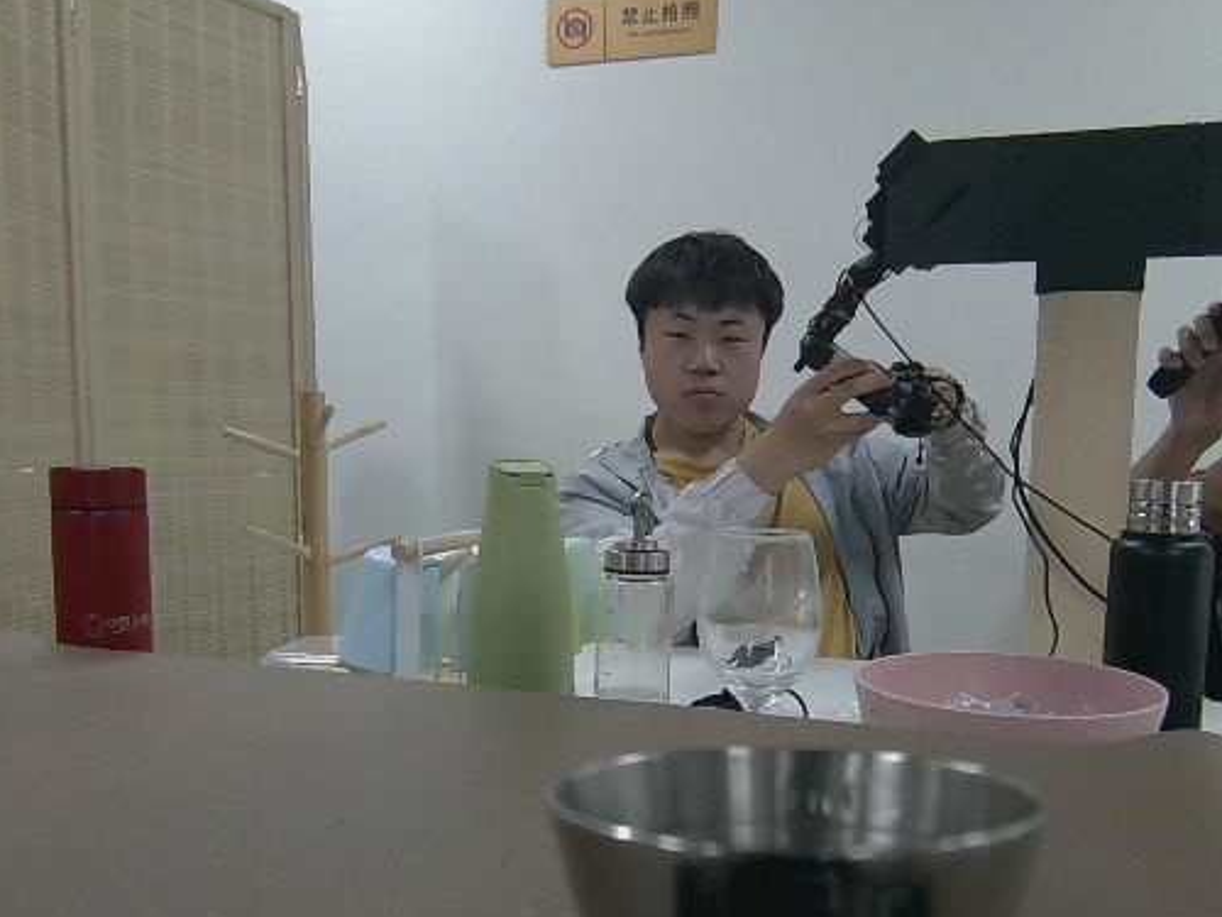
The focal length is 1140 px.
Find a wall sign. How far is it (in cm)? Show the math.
Position in the image: (629, 25)
Endpoints: (546, 28), (717, 28)
Apparent size = 717 - 546 = 171 px
Physical size ~ 39.7 cm
Depth = focal length * physical size / apparent size = 1140 * 39.7 / 171 = 264.7 cm
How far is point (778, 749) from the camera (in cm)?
19.5
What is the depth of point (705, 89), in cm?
247.6
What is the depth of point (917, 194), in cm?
113.6
